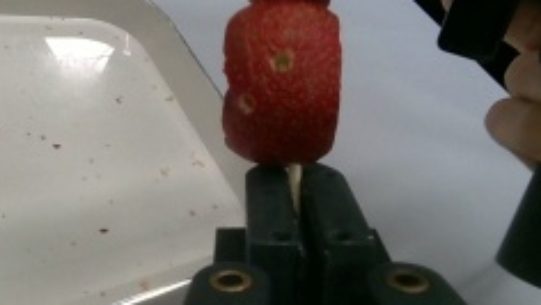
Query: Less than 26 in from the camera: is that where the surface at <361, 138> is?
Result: yes
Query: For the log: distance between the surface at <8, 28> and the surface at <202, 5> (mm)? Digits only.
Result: 122
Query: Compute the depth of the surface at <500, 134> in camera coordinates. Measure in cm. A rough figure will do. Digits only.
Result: 15
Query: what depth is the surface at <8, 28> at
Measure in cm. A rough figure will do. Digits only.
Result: 20
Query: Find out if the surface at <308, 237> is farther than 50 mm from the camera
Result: yes
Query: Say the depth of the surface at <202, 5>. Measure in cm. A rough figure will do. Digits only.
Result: 29
